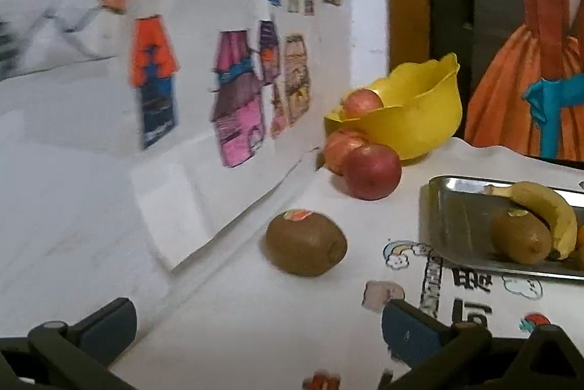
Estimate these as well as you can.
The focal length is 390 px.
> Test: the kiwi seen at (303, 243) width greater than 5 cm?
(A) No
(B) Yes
B
